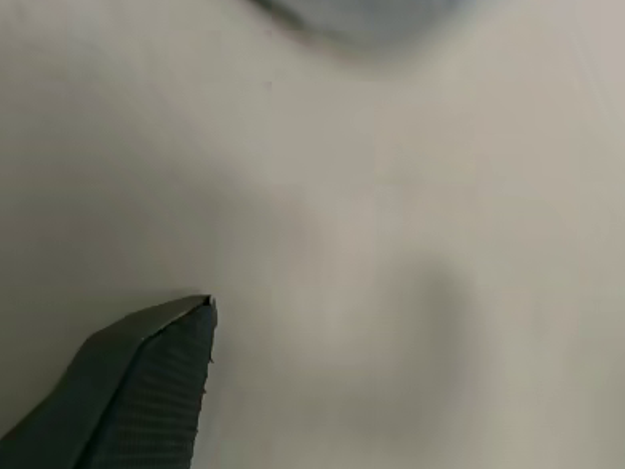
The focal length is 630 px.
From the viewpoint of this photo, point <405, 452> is 4.6 inches away.
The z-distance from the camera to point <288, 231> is 4.7 inches.
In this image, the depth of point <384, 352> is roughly 4.8 inches.
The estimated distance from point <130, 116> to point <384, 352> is 2.5 inches.
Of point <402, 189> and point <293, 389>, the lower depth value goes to point <293, 389>.
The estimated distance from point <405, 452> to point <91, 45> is 3.6 inches.
